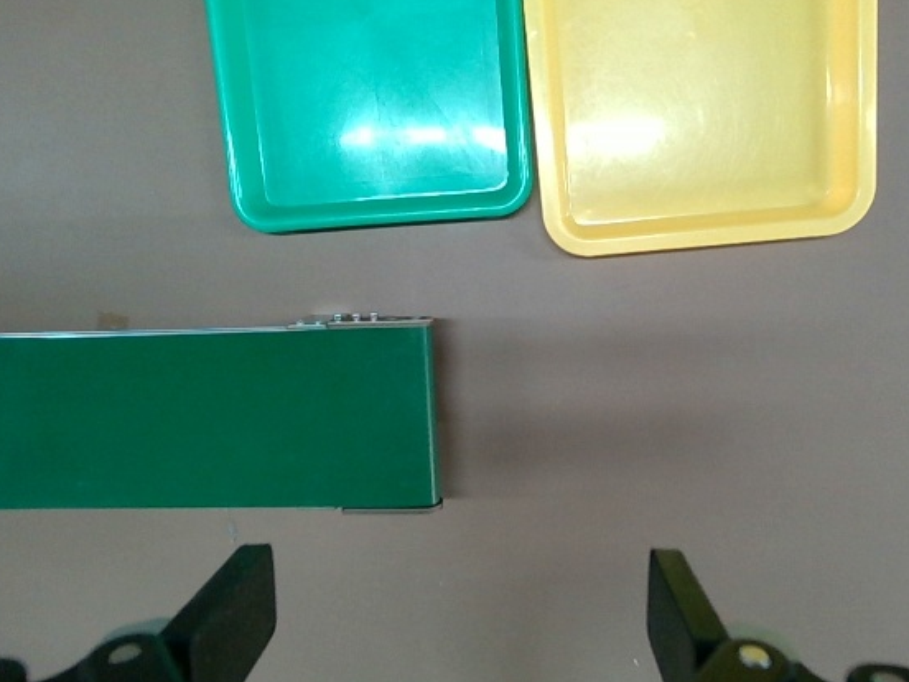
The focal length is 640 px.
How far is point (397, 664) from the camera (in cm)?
62.6
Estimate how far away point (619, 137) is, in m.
0.528
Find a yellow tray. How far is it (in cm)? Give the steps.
Location: (705, 63)
Edge pixels: (532, 95), (875, 95)
Size in the image = 875 - 532 = 343 px
Actual size ~ 26.7 cm
Distance from the camera = focal length * actual size / size in the image = 640 * 26.7 / 343 = 49.8 cm
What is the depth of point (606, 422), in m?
0.571
